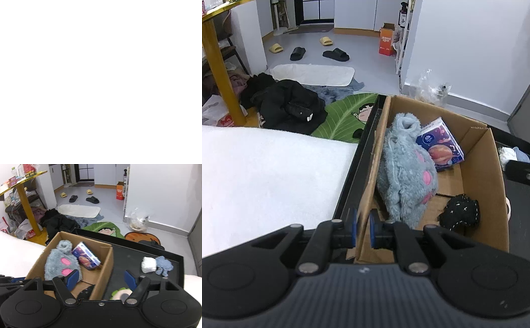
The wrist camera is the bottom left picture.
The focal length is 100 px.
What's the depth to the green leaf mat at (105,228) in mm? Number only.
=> 1143
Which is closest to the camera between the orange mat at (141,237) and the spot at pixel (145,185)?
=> spot at pixel (145,185)
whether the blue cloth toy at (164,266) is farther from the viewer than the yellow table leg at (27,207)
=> no
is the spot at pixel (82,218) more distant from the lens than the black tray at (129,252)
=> yes
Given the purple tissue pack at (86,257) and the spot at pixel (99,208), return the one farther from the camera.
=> spot at pixel (99,208)
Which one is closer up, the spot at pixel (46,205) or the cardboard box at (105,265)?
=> cardboard box at (105,265)
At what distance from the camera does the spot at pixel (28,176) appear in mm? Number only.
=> 507
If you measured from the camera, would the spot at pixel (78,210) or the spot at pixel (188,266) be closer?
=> spot at pixel (188,266)
